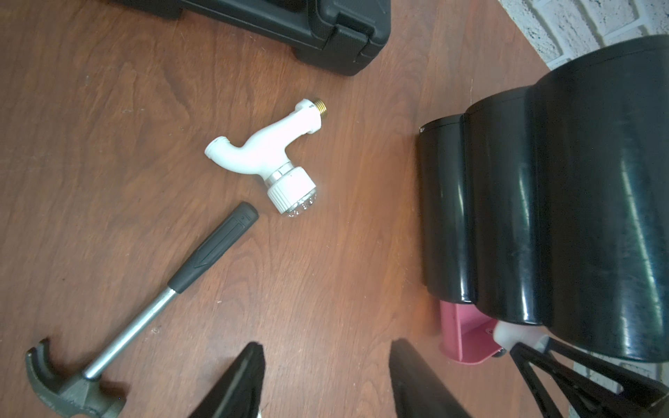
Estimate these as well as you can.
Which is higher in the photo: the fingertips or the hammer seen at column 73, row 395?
the fingertips
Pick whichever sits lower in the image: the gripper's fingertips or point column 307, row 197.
the gripper's fingertips
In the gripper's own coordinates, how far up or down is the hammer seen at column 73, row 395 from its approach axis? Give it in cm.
6.8 cm down
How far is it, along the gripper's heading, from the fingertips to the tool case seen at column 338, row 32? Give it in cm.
16.1 cm
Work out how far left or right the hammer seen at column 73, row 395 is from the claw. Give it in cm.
15.6 cm left
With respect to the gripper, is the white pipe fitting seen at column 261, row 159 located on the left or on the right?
left
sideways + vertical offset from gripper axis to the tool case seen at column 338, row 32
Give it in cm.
0.7 cm right, then 12.4 cm up
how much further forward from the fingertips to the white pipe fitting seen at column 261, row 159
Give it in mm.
123 mm
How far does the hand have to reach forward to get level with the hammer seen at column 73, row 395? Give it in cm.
1.8 cm
